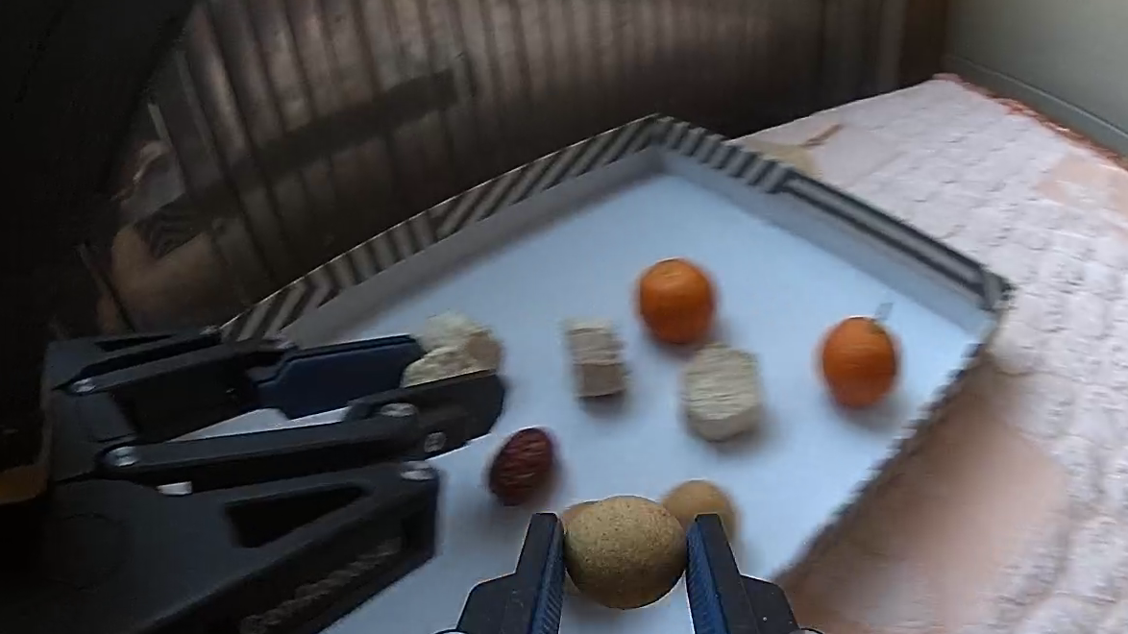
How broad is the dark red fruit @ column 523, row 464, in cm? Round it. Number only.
2
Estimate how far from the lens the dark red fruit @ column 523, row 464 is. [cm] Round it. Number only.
19
